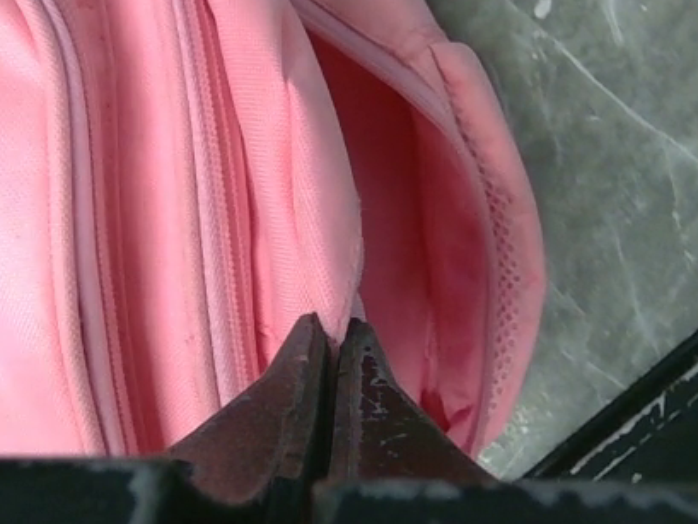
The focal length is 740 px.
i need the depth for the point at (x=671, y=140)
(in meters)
0.28 m
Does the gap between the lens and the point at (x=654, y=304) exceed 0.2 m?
Yes
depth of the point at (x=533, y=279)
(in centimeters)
21 cm
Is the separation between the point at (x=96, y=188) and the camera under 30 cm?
Yes
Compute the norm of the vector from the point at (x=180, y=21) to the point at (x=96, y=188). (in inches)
2 in
